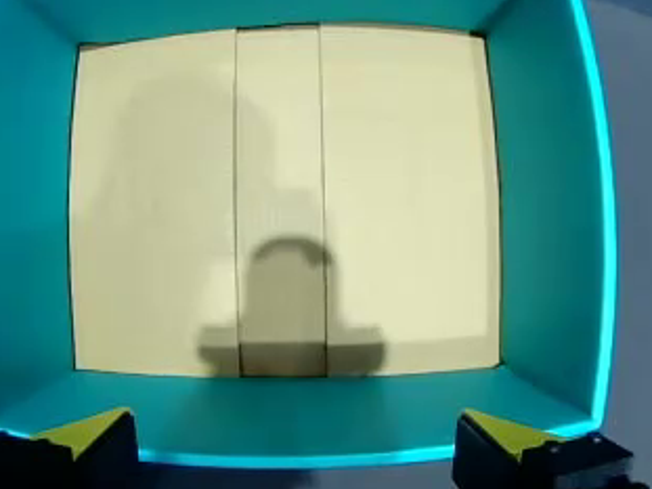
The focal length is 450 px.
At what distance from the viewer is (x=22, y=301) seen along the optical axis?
25.0 centimetres

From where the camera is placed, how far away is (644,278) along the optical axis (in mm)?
355

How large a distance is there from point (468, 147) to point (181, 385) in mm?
289

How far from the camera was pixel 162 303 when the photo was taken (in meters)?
0.33

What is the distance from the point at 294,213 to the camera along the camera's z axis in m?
0.33

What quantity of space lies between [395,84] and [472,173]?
0.307 feet

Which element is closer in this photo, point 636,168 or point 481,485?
point 481,485

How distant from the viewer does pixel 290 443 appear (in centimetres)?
21.1

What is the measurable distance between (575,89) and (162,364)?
1.150ft

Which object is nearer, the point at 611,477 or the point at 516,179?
the point at 611,477

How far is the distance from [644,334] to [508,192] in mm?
221

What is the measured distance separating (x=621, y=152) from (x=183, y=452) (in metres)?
0.44

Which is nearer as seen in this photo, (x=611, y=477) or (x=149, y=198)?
(x=611, y=477)

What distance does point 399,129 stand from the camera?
33.7 cm

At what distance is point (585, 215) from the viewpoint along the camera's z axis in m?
0.23

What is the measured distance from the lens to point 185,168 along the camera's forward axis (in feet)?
1.07

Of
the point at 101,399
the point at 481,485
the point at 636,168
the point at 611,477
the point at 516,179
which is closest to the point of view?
the point at 611,477

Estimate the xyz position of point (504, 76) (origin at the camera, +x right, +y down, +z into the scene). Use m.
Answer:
(0.142, -0.135, 0.317)

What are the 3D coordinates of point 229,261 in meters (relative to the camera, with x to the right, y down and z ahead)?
(-0.073, 0.012, 0.329)

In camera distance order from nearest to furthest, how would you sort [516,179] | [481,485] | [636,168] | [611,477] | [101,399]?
1. [611,477]
2. [481,485]
3. [101,399]
4. [516,179]
5. [636,168]

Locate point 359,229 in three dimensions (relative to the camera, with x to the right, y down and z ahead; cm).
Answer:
(2.5, -1.1, 33.5)

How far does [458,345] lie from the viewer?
33.8 cm

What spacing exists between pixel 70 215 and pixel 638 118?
53.9 centimetres
